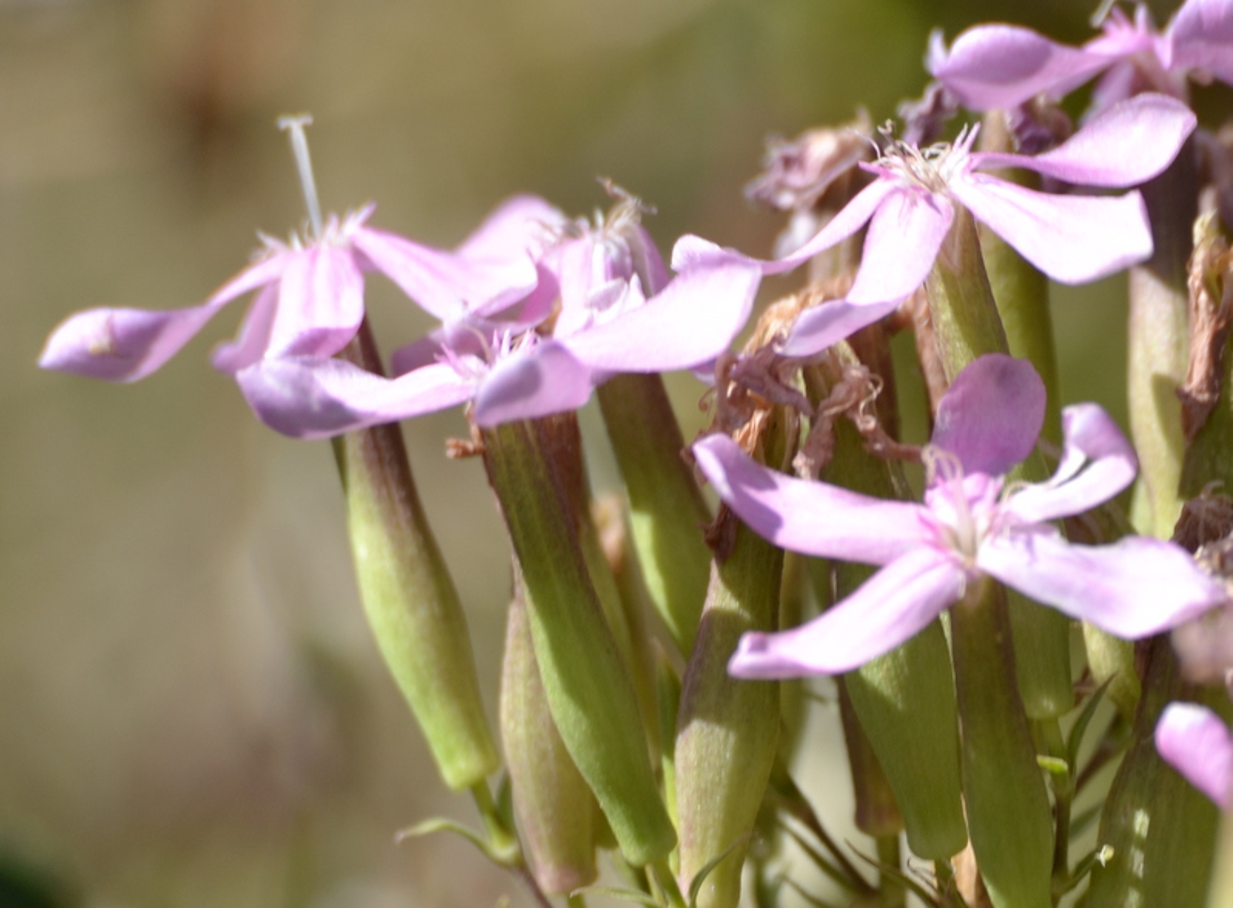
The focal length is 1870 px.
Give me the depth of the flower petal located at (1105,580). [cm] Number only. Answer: 5
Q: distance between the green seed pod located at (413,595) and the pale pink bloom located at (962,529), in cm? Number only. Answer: 2
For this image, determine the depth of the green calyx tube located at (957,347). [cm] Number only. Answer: 6
